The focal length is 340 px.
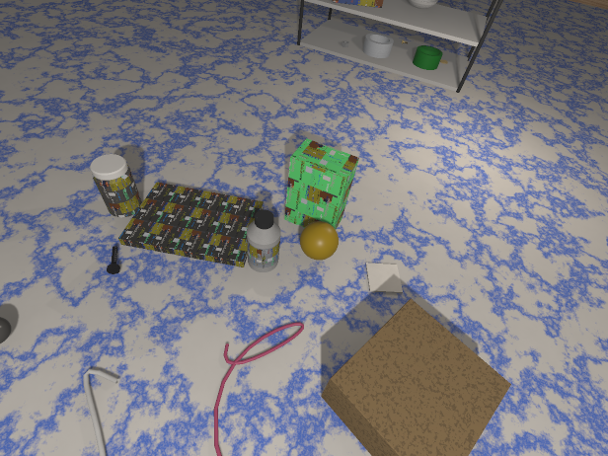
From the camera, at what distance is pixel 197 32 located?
1242 mm

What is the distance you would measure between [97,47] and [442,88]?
3.755ft

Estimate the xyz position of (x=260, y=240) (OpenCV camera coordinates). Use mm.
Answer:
(-69, 19, 529)

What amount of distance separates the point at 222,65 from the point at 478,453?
1156mm

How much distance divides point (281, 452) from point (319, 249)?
294 millimetres

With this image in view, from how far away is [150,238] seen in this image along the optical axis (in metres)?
0.59

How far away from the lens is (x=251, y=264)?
0.58m

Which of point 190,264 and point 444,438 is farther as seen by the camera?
point 190,264

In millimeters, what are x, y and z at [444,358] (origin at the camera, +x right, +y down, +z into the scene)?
(184, 172, 441)

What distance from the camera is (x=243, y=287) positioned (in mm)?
568

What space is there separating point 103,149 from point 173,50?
0.55 m

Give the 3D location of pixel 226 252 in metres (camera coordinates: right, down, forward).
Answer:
(-0.136, 0.043, 0.590)

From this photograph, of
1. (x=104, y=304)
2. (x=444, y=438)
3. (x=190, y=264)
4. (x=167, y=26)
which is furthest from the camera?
(x=167, y=26)

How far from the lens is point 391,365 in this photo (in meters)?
0.43

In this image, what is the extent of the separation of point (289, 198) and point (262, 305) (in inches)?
7.98

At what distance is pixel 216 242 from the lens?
602 millimetres

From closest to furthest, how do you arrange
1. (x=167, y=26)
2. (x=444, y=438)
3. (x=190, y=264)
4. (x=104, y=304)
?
(x=444, y=438), (x=104, y=304), (x=190, y=264), (x=167, y=26)

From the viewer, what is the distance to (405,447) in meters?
0.37

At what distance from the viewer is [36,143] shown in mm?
747

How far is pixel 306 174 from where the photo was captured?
57.1 centimetres

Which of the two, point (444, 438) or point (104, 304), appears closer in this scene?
point (444, 438)

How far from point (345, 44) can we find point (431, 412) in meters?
1.25
